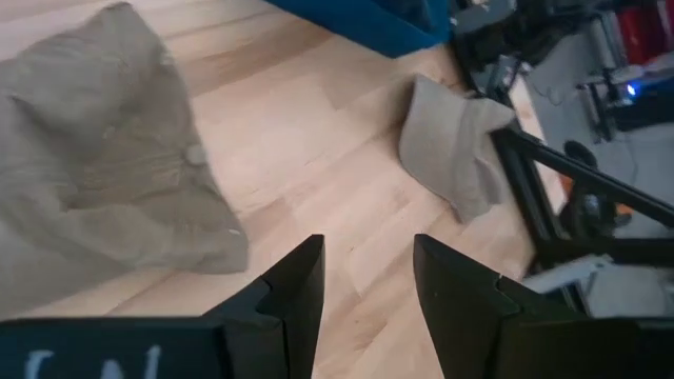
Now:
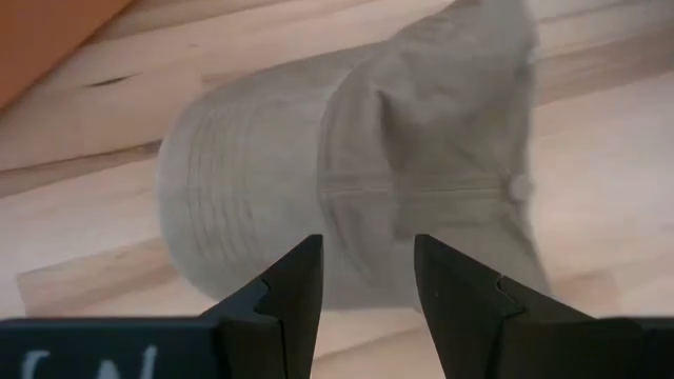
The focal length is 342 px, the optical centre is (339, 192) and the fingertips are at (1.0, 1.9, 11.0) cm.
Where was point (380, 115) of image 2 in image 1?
[23, 116]
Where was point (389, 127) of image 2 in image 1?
[41, 126]
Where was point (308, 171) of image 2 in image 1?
out of view
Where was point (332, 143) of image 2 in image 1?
out of view
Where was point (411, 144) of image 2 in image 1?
[75, 136]
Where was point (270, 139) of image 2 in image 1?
out of view
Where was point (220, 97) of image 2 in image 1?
out of view
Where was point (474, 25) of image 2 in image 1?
[102, 40]
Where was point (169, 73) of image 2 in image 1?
out of view
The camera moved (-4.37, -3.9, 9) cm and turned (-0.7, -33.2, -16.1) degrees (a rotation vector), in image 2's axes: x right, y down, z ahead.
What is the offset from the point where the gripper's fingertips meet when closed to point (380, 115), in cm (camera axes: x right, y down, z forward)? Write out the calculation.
Match in image 1: (23, 116)
Lens distortion: small
Corrected for the turn = (23, 116) rotated by (0.7, 33.2, 16.1) degrees = (303, 90)
Parallax in x = 303 - 380 = -77 px
Pixels from centre = 303 - 339 = -36 px
Depth = (focal length * move right - pixels from centre * move ahead) / parallax = (342 * (-4.37) - (-36) * 9) / (-77) = (-1494.54 - (-324)) / (-77) = -1170.54 / (-77) = 15.2 cm
Right of the camera = (x - centre x) * depth / focal length = (380 - 339) * 15.2 / 342 = 1.8 cm
Down from the camera = (y - centre y) * depth / focal length = (115 - 192) * 15.2 / 342 = -3.4 cm
Offset = (right, down, depth) - fingertips = (1.8, -3.4, 15.2) - (1.0, 1.9, 11.0) = (0.8, -5.3, 4.2) cm
Would closing now pinch that exact spot? no
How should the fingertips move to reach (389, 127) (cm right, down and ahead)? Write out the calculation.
Match in image 1: (41, 126)
Lens distortion: small
Corrected for the turn = (41, 126) rotated by (0.7, 33.2, 16.1) degrees = (311, 99)
Parallax in x = 311 - 389 = -78 px
Pixels from centre = 311 - 339 = -28 px
Depth = (focal length * move right - pixels from centre * move ahead) / parallax = (342 * (-4.37) - (-28) * 9) / (-78) = (-1494.54 - (-252)) / (-78) = -1242.54 / (-78) = 15.9 cm
Right of the camera = (x - centre x) * depth / focal length = (389 - 339) * 15.9 / 342 = 2.3 cm
Down from the camera = (y - centre y) * depth / focal length = (127 - 192) * 15.9 / 342 = -3.0 cm
Offset = (right, down, depth) - fingertips = (2.3, -3.0, 15.9) - (1.0, 1.9, 11.0) = (1.3, -4.9, 4.9) cm
Would closing now pinch that exact spot? no
